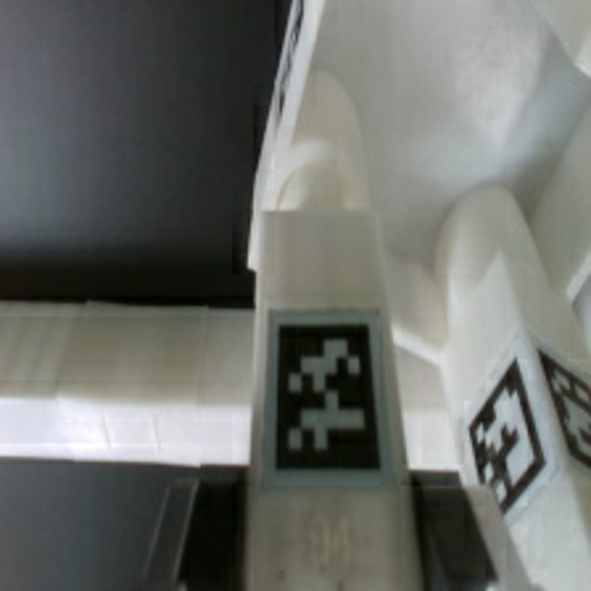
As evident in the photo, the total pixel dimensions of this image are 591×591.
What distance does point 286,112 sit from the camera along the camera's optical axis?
0.103m

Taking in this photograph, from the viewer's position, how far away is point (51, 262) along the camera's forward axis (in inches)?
6.42

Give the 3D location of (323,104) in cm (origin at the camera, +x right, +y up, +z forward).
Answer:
(0.7, 3.0, 11.9)

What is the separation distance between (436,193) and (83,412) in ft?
0.434

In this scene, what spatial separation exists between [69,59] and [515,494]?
5.82 inches

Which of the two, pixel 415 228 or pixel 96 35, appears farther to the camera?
pixel 415 228

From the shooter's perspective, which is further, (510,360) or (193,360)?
(193,360)

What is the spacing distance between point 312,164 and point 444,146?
0.060 meters

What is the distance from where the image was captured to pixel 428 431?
0.507ft

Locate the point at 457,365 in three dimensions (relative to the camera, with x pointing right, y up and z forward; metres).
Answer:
(0.050, -0.013, 0.131)

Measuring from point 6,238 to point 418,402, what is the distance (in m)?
0.159

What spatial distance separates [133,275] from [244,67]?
0.223ft

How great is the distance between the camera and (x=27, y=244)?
6.29 inches

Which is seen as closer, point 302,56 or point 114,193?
point 302,56

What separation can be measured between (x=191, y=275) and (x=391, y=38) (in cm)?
9.0

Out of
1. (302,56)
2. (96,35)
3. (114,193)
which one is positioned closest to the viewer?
(302,56)

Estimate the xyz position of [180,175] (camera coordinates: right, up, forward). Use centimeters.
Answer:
(-4.2, 2.3, 14.9)

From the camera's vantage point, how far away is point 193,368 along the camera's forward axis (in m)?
0.155

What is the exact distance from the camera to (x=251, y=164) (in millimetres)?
147

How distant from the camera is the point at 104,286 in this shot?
0.548 feet

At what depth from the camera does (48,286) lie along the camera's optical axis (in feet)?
0.548

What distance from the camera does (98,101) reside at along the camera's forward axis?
13.9 centimetres

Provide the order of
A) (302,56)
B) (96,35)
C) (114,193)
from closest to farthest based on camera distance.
(302,56)
(96,35)
(114,193)
